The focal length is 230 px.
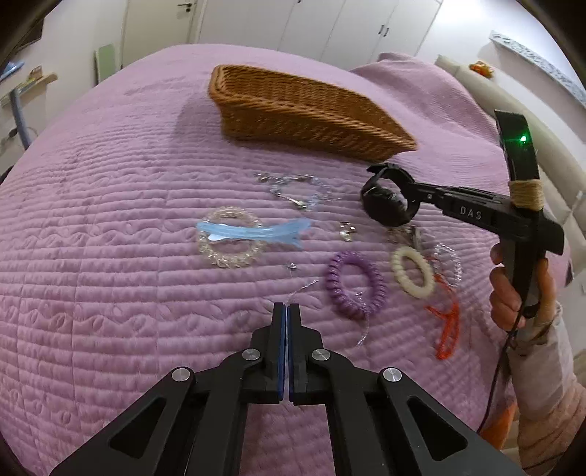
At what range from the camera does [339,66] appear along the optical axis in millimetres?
1607

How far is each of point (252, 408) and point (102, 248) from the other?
0.147 meters

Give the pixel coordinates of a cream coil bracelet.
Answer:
[412,270]

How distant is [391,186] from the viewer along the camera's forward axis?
10.99 inches

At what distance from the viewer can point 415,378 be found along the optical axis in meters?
0.136

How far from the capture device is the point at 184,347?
0.110 m

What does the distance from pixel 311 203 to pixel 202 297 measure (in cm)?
13.0

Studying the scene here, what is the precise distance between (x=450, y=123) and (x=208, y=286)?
128.2 centimetres

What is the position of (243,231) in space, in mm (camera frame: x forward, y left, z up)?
(154, 31, 13)

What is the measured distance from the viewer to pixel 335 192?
230mm

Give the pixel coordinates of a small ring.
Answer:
[346,230]

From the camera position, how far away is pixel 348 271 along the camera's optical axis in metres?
0.175

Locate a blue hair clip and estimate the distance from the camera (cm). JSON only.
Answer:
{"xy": [253, 233], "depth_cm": 15.5}

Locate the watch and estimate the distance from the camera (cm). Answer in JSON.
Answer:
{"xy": [388, 199], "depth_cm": 20.4}

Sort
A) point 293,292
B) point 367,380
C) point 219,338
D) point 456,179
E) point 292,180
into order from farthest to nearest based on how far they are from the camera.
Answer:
1. point 456,179
2. point 292,180
3. point 293,292
4. point 219,338
5. point 367,380

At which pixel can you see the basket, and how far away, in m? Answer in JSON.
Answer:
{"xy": [304, 113], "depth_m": 0.195}

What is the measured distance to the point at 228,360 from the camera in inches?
2.97

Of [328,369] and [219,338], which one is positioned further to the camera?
[219,338]

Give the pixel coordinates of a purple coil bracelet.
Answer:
(353, 283)

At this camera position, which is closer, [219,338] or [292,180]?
[219,338]

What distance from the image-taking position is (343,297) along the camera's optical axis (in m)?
0.155

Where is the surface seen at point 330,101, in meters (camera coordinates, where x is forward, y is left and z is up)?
(0.341, -0.075, 0.270)

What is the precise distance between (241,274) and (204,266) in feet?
0.082
